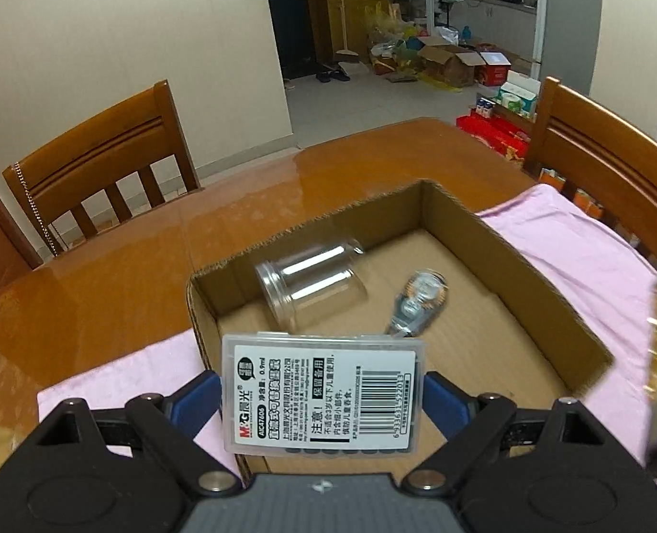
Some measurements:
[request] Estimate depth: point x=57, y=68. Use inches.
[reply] 45.2 in
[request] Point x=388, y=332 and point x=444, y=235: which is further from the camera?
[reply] point x=444, y=235
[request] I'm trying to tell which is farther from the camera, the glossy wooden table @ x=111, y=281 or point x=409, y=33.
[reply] point x=409, y=33
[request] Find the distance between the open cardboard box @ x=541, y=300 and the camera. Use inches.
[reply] 9.7 in
